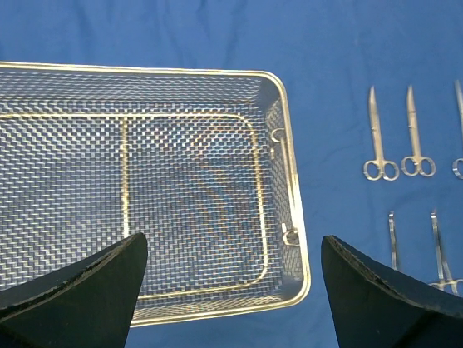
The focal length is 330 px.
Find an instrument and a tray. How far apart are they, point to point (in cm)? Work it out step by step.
Instrument: at (379, 162), depth ≈ 44.1 cm
Tray: at (100, 154), depth ≈ 36.7 cm
Gap in the image plane ≈ 34.4 cm
Depth gap = 44.1 − 36.7 = 7.4 cm
Total distance = √(gap in the image plane² + depth gap²) = √(34.4² + 7.4²) = 35.2 cm
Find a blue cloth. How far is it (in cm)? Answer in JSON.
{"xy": [333, 49], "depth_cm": 46.1}
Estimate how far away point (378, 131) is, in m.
0.45
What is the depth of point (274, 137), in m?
0.35
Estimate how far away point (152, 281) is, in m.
0.35
